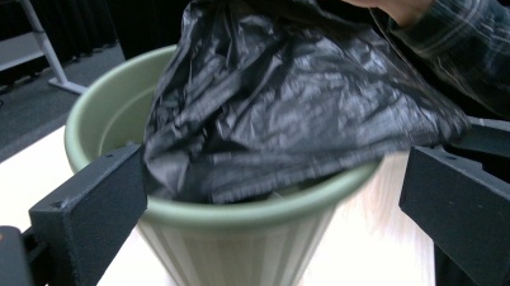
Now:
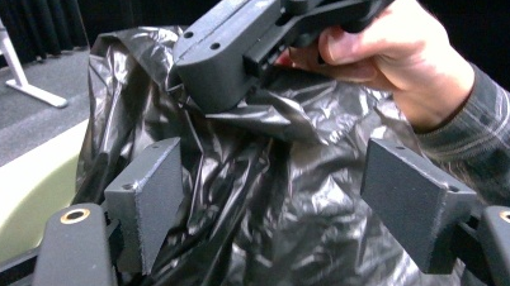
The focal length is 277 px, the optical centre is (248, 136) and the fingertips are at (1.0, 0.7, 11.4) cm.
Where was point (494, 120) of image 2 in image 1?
[463, 8]
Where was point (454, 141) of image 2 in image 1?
[434, 32]
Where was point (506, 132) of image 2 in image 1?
[477, 19]
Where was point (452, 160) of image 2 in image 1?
[438, 53]
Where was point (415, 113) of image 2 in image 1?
[402, 12]
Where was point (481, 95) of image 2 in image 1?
out of view
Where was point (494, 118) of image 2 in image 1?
[463, 6]
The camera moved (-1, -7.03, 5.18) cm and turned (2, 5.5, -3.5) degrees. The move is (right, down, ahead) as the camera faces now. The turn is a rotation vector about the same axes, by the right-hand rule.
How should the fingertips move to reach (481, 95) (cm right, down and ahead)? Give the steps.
Match in image 1: out of view, so can't triangulate
Depth ≈ 19.9 cm
Right of the camera ≈ 17.0 cm
Down from the camera ≈ -3.0 cm
From the fingertips = (right, down, depth) − fingertips = (17.0, -3.0, 19.9) − (1.0, 0.7, 11.4) = (16.0, -3.7, 8.5) cm
Between the fingers? no
